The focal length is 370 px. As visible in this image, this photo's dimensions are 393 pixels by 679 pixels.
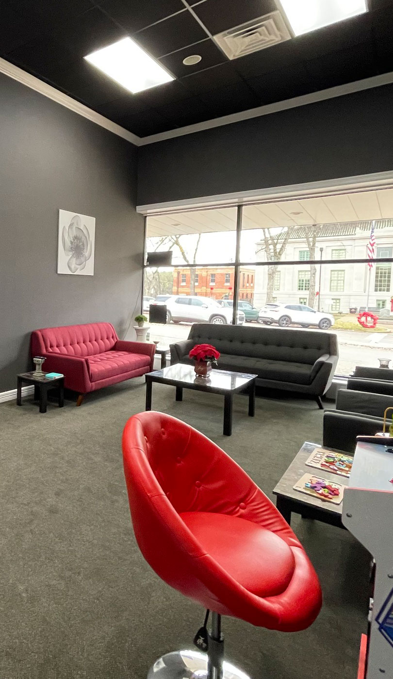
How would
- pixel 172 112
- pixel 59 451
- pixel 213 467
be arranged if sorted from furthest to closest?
1. pixel 172 112
2. pixel 59 451
3. pixel 213 467

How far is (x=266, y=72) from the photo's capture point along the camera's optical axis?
13.8ft

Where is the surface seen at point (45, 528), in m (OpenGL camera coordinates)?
(-0.85, -1.06, -2.07)

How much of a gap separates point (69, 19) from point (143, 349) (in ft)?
12.1

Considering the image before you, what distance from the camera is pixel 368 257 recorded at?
475 cm

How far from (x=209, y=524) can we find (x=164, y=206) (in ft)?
18.1

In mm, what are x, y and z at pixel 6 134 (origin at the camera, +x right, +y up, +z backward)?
(-2129, 2292, -4117)

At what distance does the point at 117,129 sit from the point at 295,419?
4.96 metres

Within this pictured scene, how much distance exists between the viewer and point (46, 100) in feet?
14.9

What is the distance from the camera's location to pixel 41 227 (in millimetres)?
4645

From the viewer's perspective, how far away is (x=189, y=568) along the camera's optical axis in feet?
3.18

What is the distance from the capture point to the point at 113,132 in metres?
5.62

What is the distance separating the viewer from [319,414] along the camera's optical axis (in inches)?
169

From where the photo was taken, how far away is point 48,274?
15.7ft

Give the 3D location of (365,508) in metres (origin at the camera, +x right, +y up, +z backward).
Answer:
(0.41, -0.41, -0.89)

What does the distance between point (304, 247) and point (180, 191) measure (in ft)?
7.16

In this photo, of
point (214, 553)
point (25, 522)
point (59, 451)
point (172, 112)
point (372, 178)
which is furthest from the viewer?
point (172, 112)

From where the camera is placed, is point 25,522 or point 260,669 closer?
point 260,669

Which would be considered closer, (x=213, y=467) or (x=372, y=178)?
(x=213, y=467)

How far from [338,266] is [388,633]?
466cm

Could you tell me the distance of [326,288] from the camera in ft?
16.8

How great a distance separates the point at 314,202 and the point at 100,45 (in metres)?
3.14

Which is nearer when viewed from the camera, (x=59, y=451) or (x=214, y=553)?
(x=214, y=553)
